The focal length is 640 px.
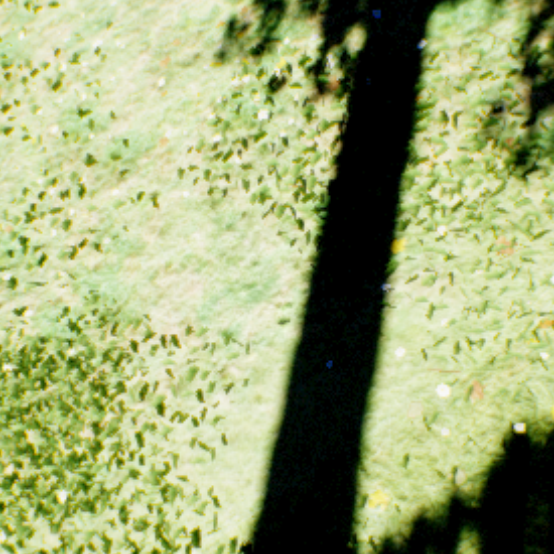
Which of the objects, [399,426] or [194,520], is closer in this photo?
[399,426]

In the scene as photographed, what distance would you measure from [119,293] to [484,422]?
3039 millimetres

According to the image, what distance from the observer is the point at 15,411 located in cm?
517

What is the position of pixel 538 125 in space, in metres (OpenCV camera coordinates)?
(1.69, -0.97, 4.22)

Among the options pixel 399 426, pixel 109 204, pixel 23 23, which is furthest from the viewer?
pixel 23 23

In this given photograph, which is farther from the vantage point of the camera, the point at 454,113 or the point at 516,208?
the point at 454,113

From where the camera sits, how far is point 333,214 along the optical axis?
4.64 meters

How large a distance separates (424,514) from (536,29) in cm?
334

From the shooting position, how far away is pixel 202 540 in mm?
4052

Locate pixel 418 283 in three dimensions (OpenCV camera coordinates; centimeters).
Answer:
(90, 5, 413)

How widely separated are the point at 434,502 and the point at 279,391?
1.22 meters

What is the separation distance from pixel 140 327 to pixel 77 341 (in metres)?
0.58

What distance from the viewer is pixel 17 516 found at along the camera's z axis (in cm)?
468

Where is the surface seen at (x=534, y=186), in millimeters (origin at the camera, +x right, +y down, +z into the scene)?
(1609, -557, 4054)

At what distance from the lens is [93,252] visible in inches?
220

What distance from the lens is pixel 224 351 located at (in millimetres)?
4573

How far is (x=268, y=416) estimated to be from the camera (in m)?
4.21

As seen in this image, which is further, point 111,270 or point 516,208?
point 111,270

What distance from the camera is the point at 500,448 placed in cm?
351

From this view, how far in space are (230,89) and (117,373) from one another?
2620mm

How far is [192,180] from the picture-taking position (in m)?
5.42

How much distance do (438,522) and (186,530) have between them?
1630 millimetres

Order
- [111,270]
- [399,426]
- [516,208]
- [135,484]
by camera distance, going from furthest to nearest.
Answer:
[111,270] → [135,484] → [516,208] → [399,426]
